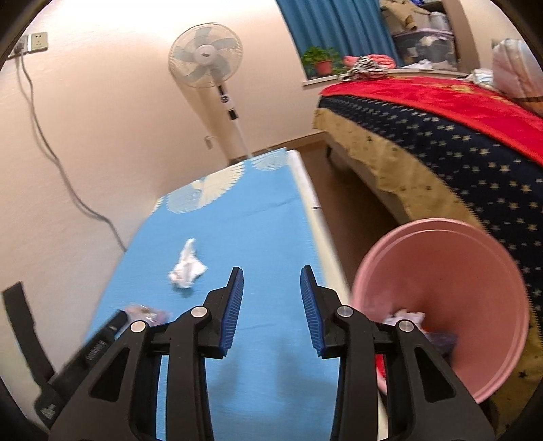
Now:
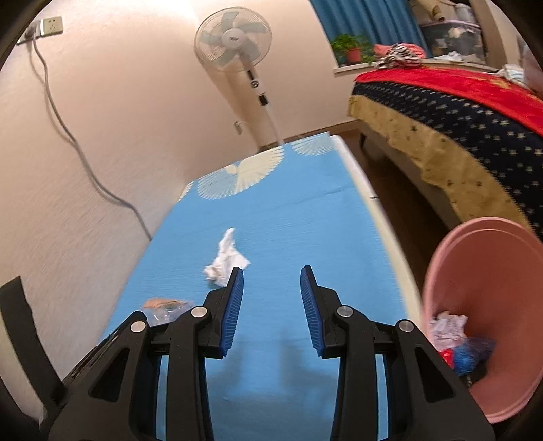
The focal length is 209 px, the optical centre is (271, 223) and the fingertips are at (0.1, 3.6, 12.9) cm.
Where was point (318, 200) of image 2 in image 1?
[267, 212]
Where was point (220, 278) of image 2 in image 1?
[181, 280]
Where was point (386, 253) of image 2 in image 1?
[317, 257]
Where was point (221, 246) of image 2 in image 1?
[182, 254]
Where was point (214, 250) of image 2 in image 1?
[176, 258]
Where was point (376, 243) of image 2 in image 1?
[310, 248]
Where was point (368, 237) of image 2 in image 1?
[304, 243]
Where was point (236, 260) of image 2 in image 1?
[194, 266]
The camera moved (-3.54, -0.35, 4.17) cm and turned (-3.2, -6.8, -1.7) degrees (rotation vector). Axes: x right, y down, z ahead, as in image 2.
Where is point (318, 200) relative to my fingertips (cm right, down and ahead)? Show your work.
Match in image 1: (267, 212)
Lens distortion: small
With the camera's turn undone = (267, 212) rotated by (3.2, 6.8, 1.7) degrees = (292, 200)
Parallax in x = 292 − 318 = -26 px
Pixels from centre = 292 − 271 = 21 px
Depth = (focal length × move right − pixels from centre × move ahead) ÷ parallax = (209 × (-3.54) − 21 × 4.17) ÷ (-26) = (-739.86 − 87.57) ÷ (-26) = -827.43 ÷ (-26) = 31.8 cm
Right of the camera = (x − centre x) × depth ÷ focal length = (318 − 271) × 31.8 ÷ 209 = 7.2 cm
Down from the camera = (y − centre y) × depth ÷ focal length = (200 − 223) × 31.8 ÷ 209 = -3.5 cm
From the fingertips = (right, down, depth) − fingertips = (7.2, -3.5, 31.8) − (0.1, 3.6, 12.9) = (7.1, -7.1, 18.9) cm
Between the fingers? no
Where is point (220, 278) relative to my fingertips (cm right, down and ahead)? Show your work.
Match in image 1: (181, 280)
Lens distortion: too large to triangulate
Estimated depth ≈ 23.5 cm
Right of the camera ≈ -6.0 cm
Down from the camera ≈ 6.4 cm
From the fingertips = (right, down, depth) − fingertips = (-6.0, 6.4, 23.5) − (0.1, 3.6, 12.9) = (-6.1, 2.8, 10.6) cm
Between the fingers? no
